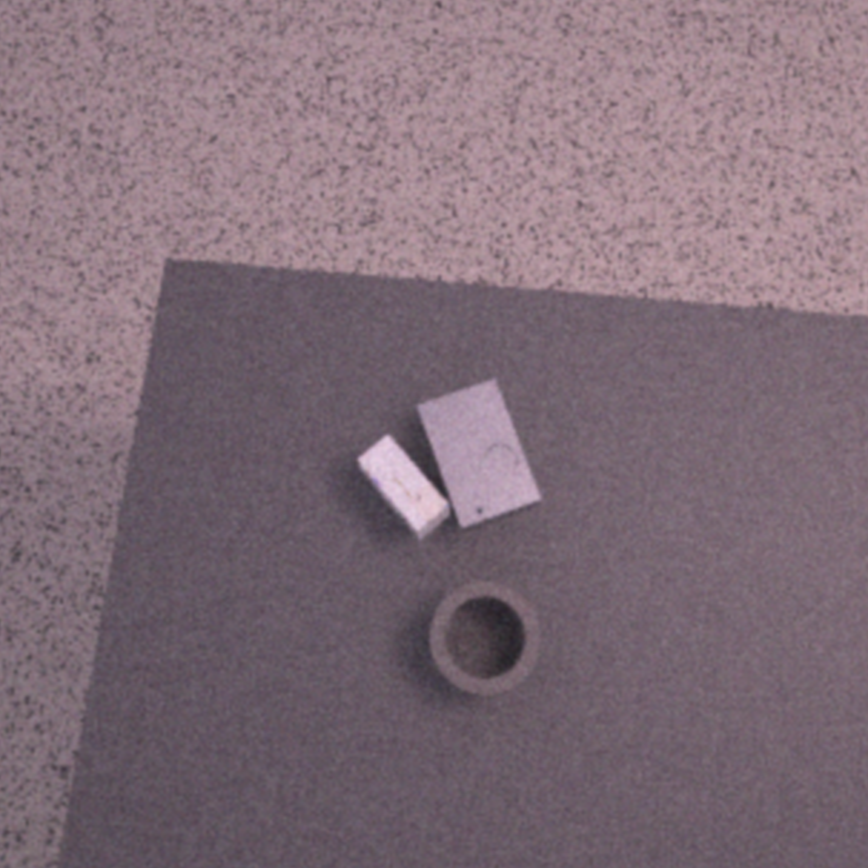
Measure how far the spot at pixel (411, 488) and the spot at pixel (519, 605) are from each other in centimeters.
approximately 15.3 centimeters

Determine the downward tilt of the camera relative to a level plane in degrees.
approximately 75°

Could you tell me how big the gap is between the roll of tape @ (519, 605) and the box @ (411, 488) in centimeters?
approximately 6.6 centimeters

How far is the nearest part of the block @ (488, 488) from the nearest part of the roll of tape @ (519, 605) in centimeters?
approximately 5.6 centimeters

